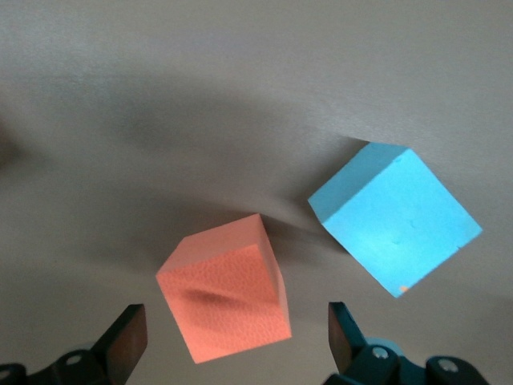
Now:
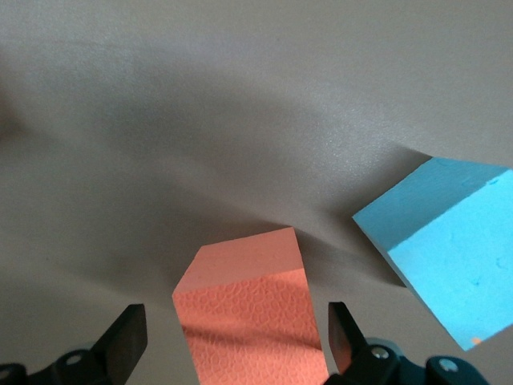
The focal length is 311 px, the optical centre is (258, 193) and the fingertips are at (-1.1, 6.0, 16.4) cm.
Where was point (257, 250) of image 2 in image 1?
[226, 235]
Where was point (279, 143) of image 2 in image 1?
[243, 141]
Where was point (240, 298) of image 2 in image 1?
[210, 272]
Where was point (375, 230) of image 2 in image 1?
[320, 208]
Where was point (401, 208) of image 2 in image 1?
[339, 187]
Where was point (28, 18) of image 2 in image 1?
[17, 59]
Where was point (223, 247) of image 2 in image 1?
[201, 236]
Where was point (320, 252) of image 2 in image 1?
[285, 232]
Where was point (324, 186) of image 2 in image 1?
[281, 176]
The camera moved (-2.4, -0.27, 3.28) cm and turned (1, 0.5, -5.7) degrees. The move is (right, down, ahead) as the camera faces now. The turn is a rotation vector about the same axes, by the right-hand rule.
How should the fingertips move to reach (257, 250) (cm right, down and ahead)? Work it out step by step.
Same point in image 1: (226, 235)
Lens distortion: small
Corrected for the turn = (226, 235) rotated by (-1, -0.5, 5.7) degrees = (219, 237)
Shift in x = 219 - 257 = -38 px
Pixels from centre = 219 - 258 = -39 px
Depth = (focal length * move right - pixels from centre * move ahead) / shift = (311 * (-2.4) - (-39) * 3.28) / (-38) = (-746.4 - (-127.92)) / (-38) = -618.48 / (-38) = 16.3 cm
Right of the camera = (x - centre x) * depth / focal length = (257 - 258) * 16.3 / 311 = -0.1 cm
Down from the camera = (y - centre y) * depth / focal length = (250 - 193) * 16.3 / 311 = 3.0 cm
From the fingertips = (right, down, depth) - fingertips = (-0.1, 3.0, 16.3) - (-1.1, 6.0, 16.4) = (1.0, -3.0, -0.1) cm
Between the fingers? no
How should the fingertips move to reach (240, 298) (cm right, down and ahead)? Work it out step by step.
Same point in image 1: (210, 272)
Lens distortion: small
Corrected for the turn = (210, 272) rotated by (-1, -0.5, 5.7) degrees = (199, 273)
Shift in x = 199 - 240 = -41 px
Pixels from centre = 199 - 258 = -59 px
Depth = (focal length * move right - pixels from centre * move ahead) / shift = (311 * (-2.4) - (-59) * 3.28) / (-41) = (-746.4 - (-193.52)) / (-41) = -552.88 / (-41) = 13.5 cm
Right of the camera = (x - centre x) * depth / focal length = (240 - 258) * 13.5 / 311 = -0.8 cm
Down from the camera = (y - centre y) * depth / focal length = (298 - 193) * 13.5 / 311 = 4.6 cm
From the fingertips = (right, down, depth) - fingertips = (-0.8, 4.6, 13.5) - (-1.1, 6.0, 16.4) = (0.3, -1.4, -2.9) cm
Between the fingers? maybe
